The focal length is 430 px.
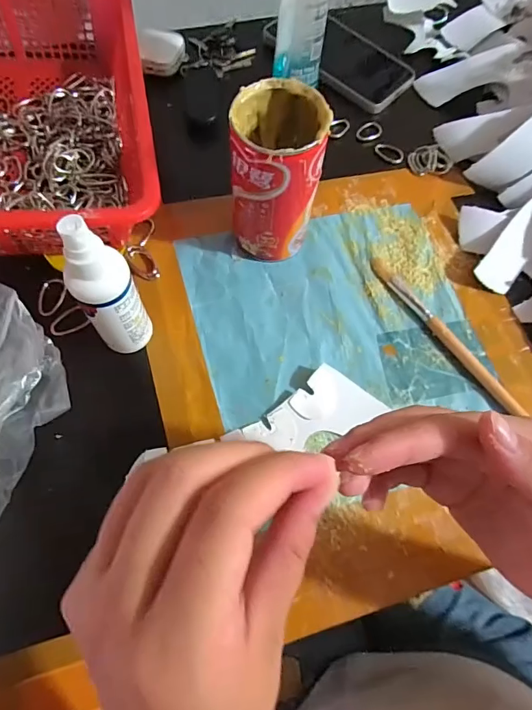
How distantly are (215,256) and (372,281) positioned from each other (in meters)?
0.136

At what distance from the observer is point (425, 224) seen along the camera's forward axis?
385mm

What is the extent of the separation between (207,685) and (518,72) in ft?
1.786

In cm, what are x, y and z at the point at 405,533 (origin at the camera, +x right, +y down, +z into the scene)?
(9.6, 12.3, 29.4)

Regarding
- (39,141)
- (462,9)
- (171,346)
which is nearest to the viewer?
(171,346)

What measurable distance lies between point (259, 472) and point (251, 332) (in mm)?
216

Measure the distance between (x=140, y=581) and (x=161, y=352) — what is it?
22.5cm

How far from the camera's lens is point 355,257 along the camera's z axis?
37.2cm

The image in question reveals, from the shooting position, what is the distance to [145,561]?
12.4 cm

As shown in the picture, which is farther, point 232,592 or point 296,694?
point 296,694

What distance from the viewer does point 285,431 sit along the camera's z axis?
12.18 inches

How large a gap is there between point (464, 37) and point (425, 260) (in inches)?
11.62

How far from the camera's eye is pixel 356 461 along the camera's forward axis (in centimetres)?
15.6

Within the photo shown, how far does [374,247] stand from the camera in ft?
1.232

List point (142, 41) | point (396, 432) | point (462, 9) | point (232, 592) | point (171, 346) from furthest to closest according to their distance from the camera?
point (462, 9), point (142, 41), point (171, 346), point (396, 432), point (232, 592)

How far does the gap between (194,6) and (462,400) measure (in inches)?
20.40

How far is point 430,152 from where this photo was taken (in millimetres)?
408

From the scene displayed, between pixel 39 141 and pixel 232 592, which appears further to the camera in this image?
pixel 39 141

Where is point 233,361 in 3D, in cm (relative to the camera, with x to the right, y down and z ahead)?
(-2.5, 0.5, 33.2)

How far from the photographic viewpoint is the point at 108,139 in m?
0.382

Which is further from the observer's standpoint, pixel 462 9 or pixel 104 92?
pixel 462 9

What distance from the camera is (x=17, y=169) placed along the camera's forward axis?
0.374m

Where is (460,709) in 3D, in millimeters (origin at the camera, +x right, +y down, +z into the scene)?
(137, 249, 300)
